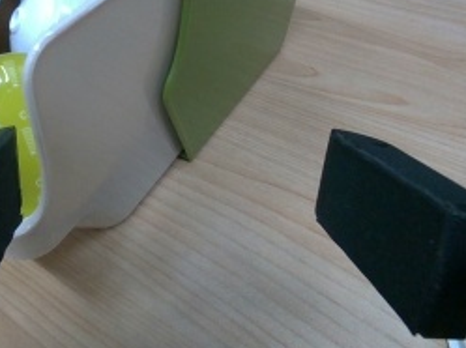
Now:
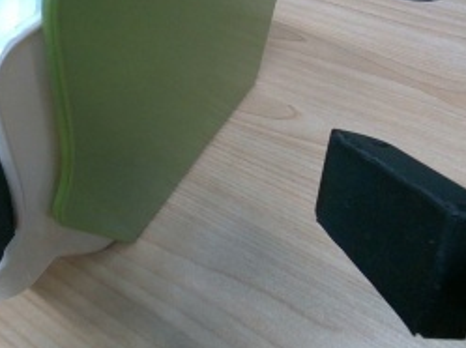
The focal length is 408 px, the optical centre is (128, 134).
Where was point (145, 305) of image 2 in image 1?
[204, 204]
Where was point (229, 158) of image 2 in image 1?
[263, 103]
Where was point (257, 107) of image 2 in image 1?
[283, 68]
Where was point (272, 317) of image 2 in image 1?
[308, 212]
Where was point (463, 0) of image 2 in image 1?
out of view
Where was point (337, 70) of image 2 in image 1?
[349, 42]
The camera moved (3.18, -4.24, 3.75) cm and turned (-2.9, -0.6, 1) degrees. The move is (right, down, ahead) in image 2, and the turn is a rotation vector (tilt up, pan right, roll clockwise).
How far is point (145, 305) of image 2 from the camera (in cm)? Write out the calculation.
Same point in image 1: (204, 204)
Lens distortion: small
Without the rotation = (204, 204) rotated by (2.9, 0.6, -1) degrees = (209, 182)
Disparity in y = 182 - 305 = -123 px
Pixels from centre = 182 - 134 = 48 px
Depth = (focal length * move down - pixels from centre * move ahead) / disparity = (408 * (-4.24) - 48 * 3.75) / (-123) = (-1729.92 - 180) / (-123) = -1909.92 / (-123) = 15.5 cm
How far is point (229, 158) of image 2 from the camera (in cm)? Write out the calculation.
Same point in image 1: (263, 103)
Lens distortion: small
Without the rotation = (263, 103) rotated by (2.9, 0.6, -1) degrees = (268, 80)
Disparity in y = 80 - 158 = -78 px
Pixels from centre = 80 - 134 = -54 px
Depth = (focal length * move down - pixels from centre * move ahead) / disparity = (408 * (-4.24) - (-54) * 3.75) / (-78) = (-1729.92 - (-202.5)) / (-78) = -1527.42 / (-78) = 19.6 cm
